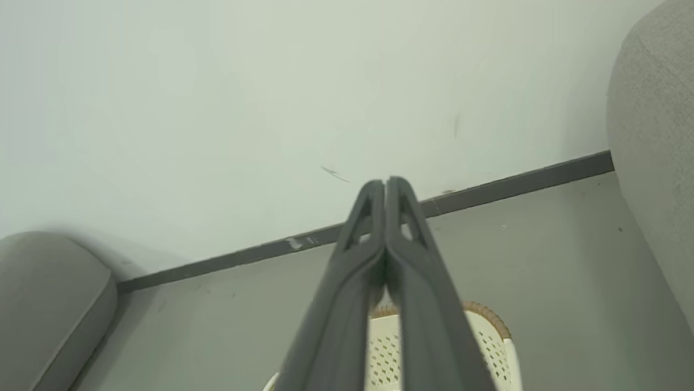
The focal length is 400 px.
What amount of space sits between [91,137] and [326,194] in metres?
0.492

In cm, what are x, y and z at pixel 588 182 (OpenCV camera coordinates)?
(40.9, -2.1, 65.2)

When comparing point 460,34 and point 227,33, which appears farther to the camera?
point 227,33

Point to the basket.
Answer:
[492,364]

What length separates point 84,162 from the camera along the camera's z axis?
2.878 feet

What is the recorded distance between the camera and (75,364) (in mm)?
949

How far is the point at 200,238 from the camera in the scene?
3.260 ft

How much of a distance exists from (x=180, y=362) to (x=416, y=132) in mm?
685

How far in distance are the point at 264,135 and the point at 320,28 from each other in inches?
9.28

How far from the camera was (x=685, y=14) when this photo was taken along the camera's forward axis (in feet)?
1.015

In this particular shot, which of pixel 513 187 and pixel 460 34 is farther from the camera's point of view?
pixel 513 187

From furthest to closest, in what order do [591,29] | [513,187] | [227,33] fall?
[513,187] → [227,33] → [591,29]

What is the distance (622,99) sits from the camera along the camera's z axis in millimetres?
368

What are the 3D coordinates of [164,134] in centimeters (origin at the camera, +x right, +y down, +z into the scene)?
(-35.1, -11.8, 77.7)

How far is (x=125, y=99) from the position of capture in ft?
2.401

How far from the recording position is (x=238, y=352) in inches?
31.42

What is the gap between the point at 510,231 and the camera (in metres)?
0.667

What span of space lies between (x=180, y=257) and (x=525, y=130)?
2.913 feet
